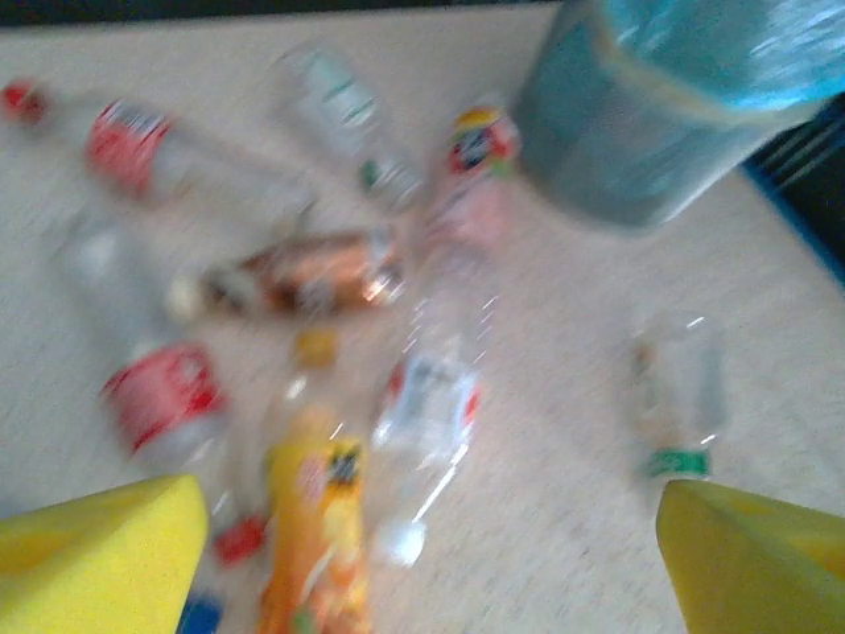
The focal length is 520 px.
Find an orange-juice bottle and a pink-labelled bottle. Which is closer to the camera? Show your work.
Orange-juice bottle: pixel (314, 595), depth ≈ 26.6 cm
Pink-labelled bottle: pixel (163, 395), depth ≈ 29.4 cm
Depths: 26.6 < 29.4
Answer: orange-juice bottle
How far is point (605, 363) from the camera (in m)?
0.459
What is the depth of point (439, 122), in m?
0.549
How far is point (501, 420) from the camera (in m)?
0.407
